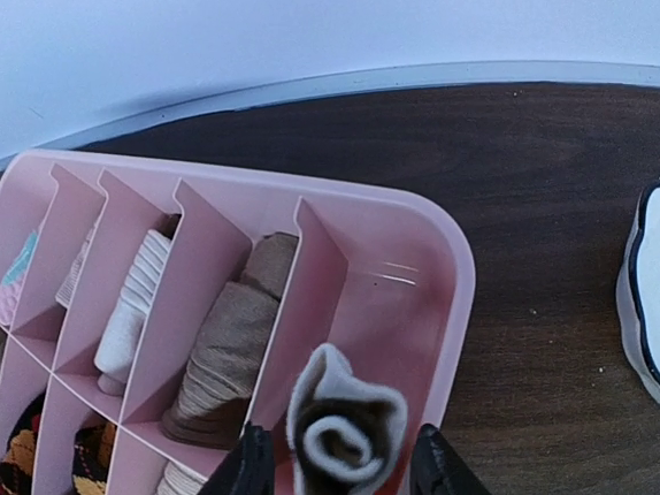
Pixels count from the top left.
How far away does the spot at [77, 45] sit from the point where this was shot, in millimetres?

229 mm

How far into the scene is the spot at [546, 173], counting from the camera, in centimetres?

19.6 cm

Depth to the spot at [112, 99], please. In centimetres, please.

29.5 cm

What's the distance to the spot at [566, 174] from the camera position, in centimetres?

19.2 cm

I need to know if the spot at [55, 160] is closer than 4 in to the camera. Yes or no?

No

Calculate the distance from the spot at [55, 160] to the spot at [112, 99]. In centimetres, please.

12.7 cm

